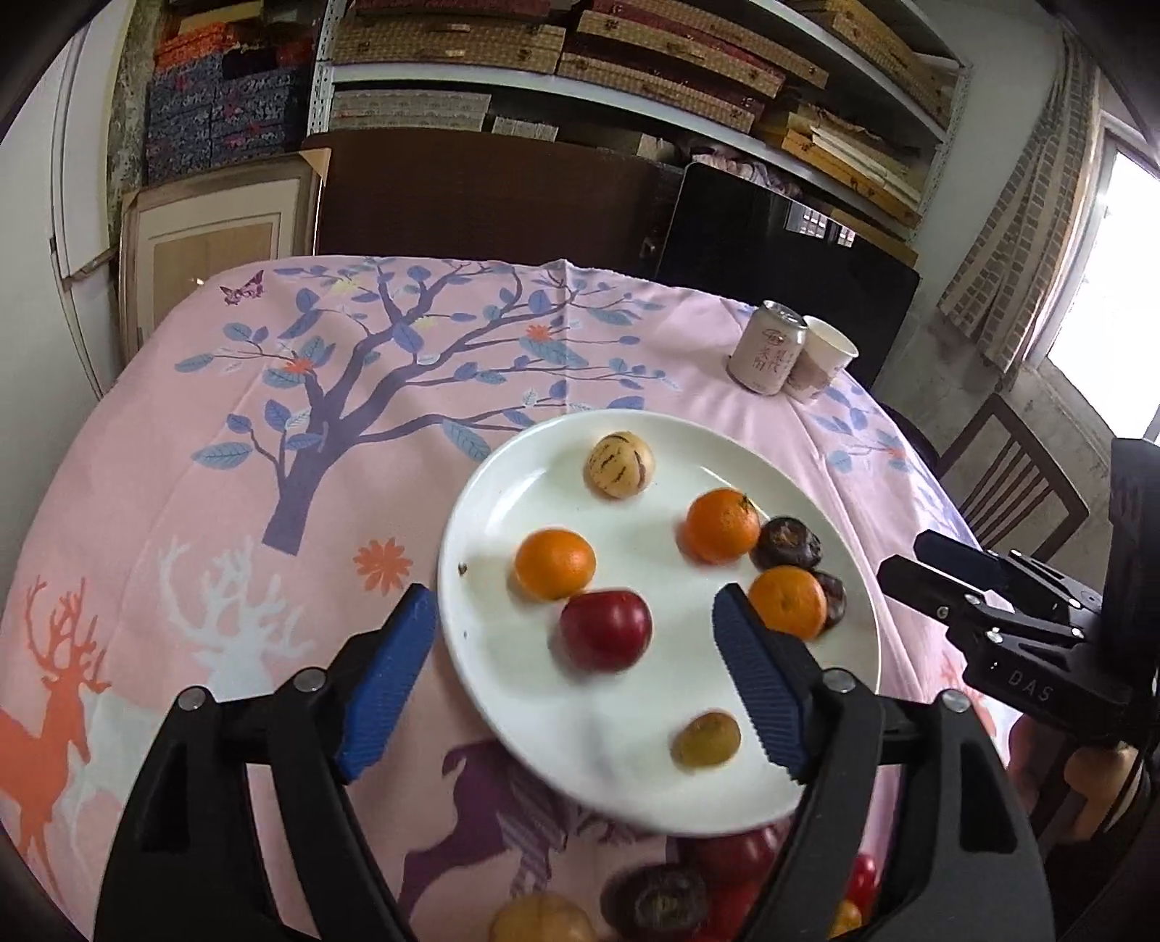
Operator: What's the minimum gripper opening that fits around the pale striped fruit?
Robot: 39mm
Operator: What's the distance to the white plate from the camera position?
Robot: 174mm
Operator: Of the drink can and the pale striped fruit, which is a longer way from the camera?
Robot: the drink can
